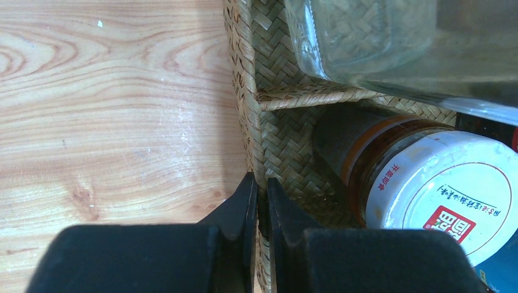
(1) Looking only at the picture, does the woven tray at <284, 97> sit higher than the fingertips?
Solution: yes
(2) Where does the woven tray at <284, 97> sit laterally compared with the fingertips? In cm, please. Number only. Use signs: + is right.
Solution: 1
